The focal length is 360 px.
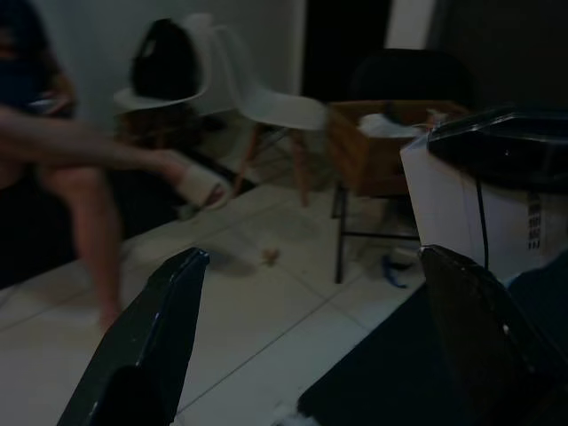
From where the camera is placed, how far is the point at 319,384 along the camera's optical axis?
36.25 inches

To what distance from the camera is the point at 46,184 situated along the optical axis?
0.89 metres

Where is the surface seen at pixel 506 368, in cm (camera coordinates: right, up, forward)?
(4.2, -3.1, 7.0)

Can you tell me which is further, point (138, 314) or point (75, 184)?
point (75, 184)

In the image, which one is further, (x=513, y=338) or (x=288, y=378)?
(x=288, y=378)

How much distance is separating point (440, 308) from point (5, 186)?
3.704ft

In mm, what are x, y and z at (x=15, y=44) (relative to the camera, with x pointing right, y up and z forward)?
(-758, 461, 999)

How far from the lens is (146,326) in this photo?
72 millimetres

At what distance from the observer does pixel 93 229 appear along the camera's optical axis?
0.90 meters

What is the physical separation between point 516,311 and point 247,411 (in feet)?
3.03

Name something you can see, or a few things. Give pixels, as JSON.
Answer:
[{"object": "pale boxy scrap", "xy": [453, 209]}]

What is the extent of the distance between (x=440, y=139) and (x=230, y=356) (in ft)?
3.17

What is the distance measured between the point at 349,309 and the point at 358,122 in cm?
59.1

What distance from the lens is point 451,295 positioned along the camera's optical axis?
0.302 feet

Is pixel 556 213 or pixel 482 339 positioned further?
pixel 556 213

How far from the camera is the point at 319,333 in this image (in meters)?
1.06

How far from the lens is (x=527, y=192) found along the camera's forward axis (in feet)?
0.48

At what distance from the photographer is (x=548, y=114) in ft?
0.44
